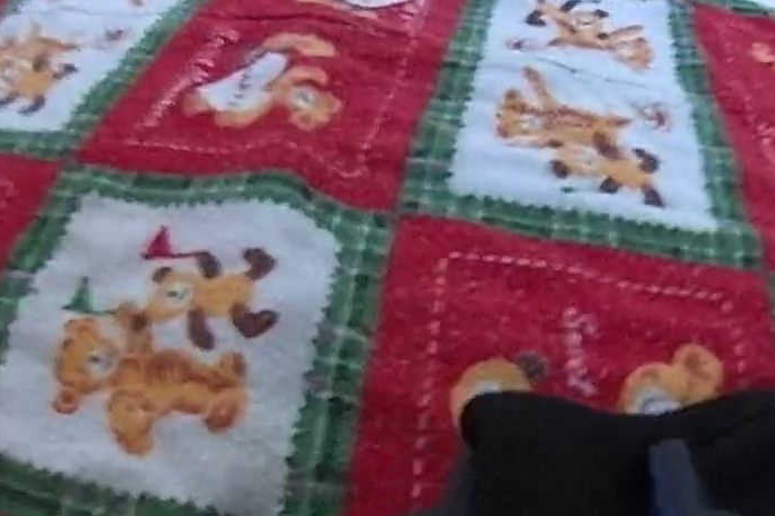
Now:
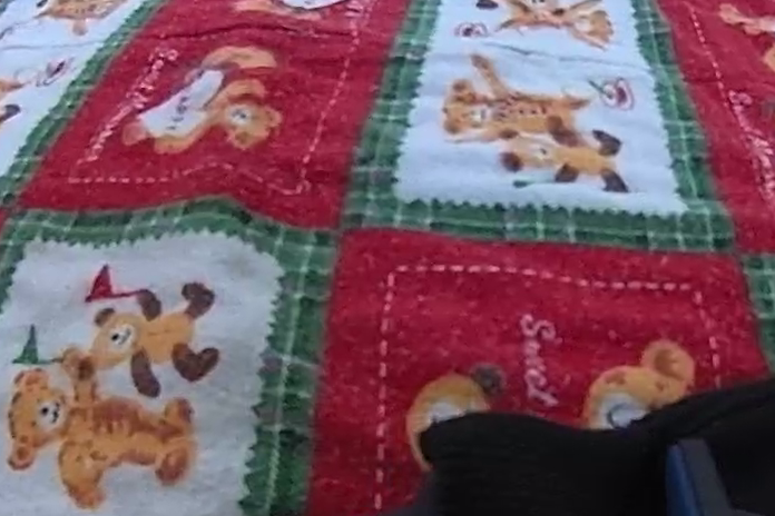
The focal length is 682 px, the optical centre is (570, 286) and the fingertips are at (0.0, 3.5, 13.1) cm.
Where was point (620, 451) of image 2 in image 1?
[635, 445]
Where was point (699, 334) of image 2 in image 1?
[727, 340]
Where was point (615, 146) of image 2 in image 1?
[654, 164]
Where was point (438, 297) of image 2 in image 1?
[487, 285]
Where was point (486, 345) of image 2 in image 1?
[531, 333]
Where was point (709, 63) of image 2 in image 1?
[741, 97]
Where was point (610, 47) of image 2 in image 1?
[650, 73]
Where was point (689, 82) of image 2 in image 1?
[723, 112]
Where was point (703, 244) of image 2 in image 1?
[732, 260]
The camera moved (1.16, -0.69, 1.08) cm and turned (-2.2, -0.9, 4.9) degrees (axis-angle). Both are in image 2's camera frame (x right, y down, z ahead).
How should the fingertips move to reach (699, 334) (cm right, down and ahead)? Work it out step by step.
In image 1: (727, 340)
Lens distortion: small
Without the rotation = (727, 340) rotated by (2.2, 0.9, -4.9) degrees = (741, 300)
Disparity in x = 741 - 699 = 42 px
Pixels from centre = 741 - 570 = 171 px
Depth = (focal length * move right - pixels from centre * move ahead) / disparity = (682 * 1.16 - 171 * 1.08) / 42 = (791.12 - 184.68) / 42 = 606.44 / 42 = 14.4 cm
Right of the camera = (x - centre x) * depth / focal length = (699 - 570) * 14.4 / 682 = 2.7 cm
Down from the camera = (y - centre y) * depth / focal length = (334 - 286) * 14.4 / 682 = 1.0 cm
From the fingertips = (right, down, depth) - fingertips = (2.7, 1.0, 14.4) - (0.0, 3.5, 13.1) = (2.7, -2.5, 1.3) cm
If I closed now, would that point be between the fingertips? no
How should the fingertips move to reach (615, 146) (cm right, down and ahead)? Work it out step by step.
In image 1: (654, 164)
Lens distortion: small
Without the rotation = (654, 164) rotated by (2.2, 0.9, -4.9) degrees = (654, 129)
Disparity in x = 654 - 615 = 39 px
Pixels from centre = 654 - 570 = 84 px
Depth = (focal length * move right - pixels from centre * move ahead) / disparity = (682 * 1.16 - 84 * 1.08) / 39 = (791.12 - 90.72) / 39 = 700.4 / 39 = 18.0 cm
Right of the camera = (x - centre x) * depth / focal length = (615 - 570) * 18.0 / 682 = 1.2 cm
Down from the camera = (y - centre y) * depth / focal length = (146 - 286) * 18.0 / 682 = -3.7 cm
From the fingertips = (right, down, depth) - fingertips = (1.2, -3.7, 18.0) - (0.0, 3.5, 13.1) = (1.2, -7.2, 4.9) cm
If I closed now, would that point be between the fingertips? no
